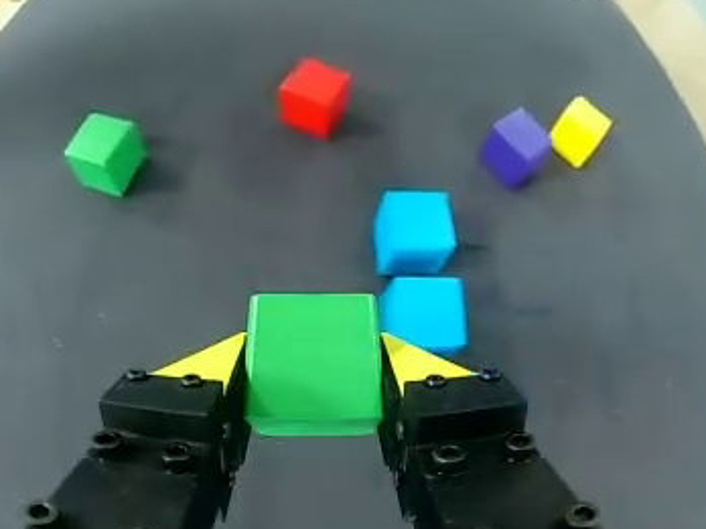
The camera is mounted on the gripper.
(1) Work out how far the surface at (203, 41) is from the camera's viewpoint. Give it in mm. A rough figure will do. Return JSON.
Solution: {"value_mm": 264}
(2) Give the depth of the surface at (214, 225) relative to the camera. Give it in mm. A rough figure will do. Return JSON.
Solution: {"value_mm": 209}
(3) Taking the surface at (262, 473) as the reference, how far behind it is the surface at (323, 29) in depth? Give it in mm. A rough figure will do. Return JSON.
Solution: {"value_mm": 118}
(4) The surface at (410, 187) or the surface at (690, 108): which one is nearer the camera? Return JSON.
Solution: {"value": "surface at (410, 187)"}
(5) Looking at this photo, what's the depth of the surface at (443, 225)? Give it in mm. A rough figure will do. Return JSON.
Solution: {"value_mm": 192}
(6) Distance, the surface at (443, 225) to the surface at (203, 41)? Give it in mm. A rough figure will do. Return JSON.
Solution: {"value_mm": 217}
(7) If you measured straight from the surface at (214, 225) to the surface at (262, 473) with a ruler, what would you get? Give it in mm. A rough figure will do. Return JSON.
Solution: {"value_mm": 123}
